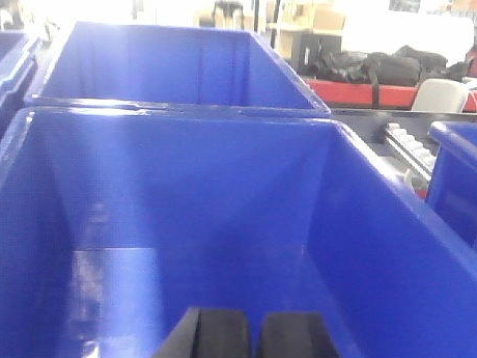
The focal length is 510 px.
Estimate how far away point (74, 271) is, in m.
0.562
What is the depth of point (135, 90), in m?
0.962
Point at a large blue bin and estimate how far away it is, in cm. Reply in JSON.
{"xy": [103, 64], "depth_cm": 93.2}
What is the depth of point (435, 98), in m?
2.215
